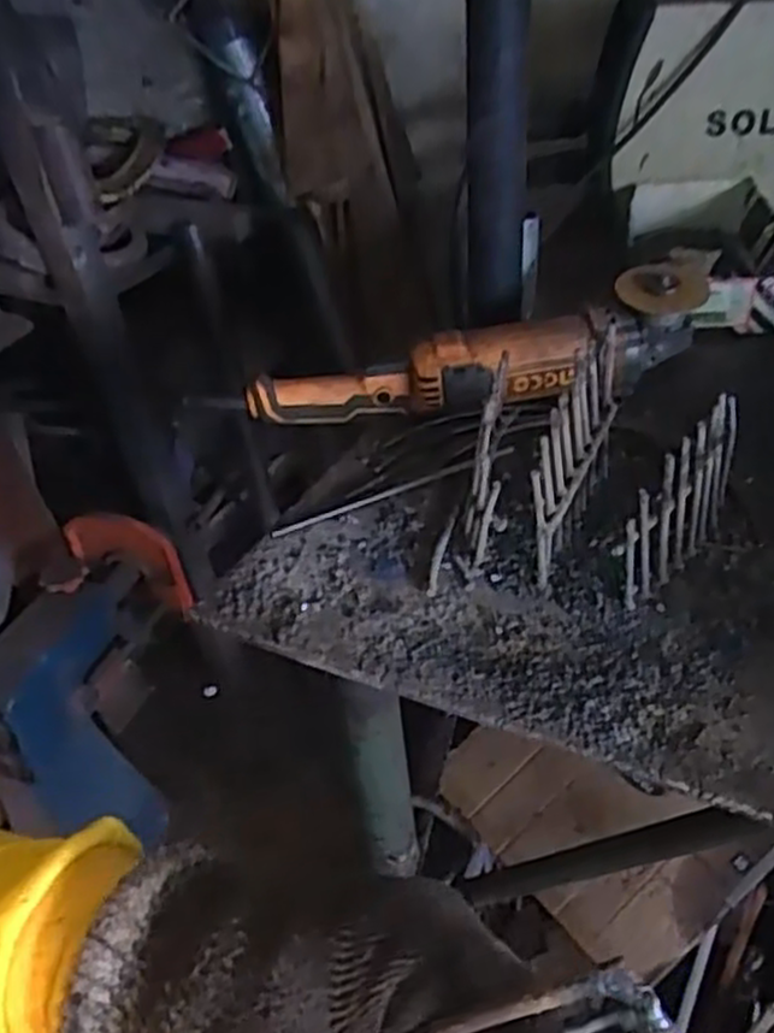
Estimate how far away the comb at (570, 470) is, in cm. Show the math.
Endpoints: (610, 322), (541, 587)
Real span ≈ 18.7 cm
Apparent span = √((610 − 541)² + (587 − 322)²) = 274 px
Focal length ≈ 890 px
Depth = focal length × real span / apparent span = 890 × 18.7 / 274 = 60.7 cm
